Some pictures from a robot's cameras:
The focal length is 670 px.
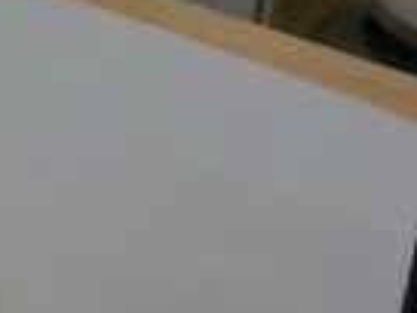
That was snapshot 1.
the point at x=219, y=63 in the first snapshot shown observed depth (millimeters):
436
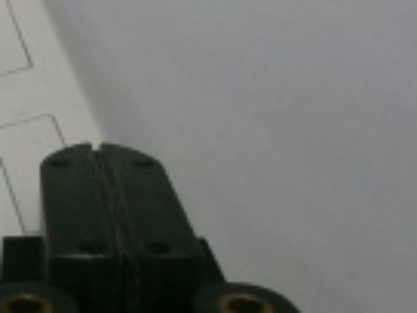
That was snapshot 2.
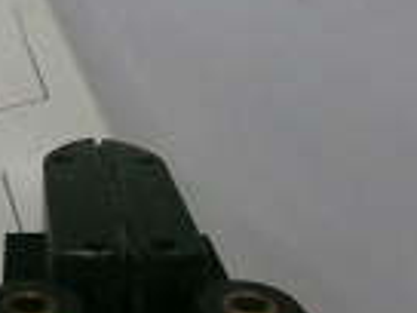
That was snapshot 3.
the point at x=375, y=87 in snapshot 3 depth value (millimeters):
180
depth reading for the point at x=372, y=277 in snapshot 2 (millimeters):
157
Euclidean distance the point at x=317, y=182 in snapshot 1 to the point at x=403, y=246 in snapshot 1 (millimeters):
50
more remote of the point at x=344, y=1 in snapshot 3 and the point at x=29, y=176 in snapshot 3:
point at x=344, y=1 in snapshot 3
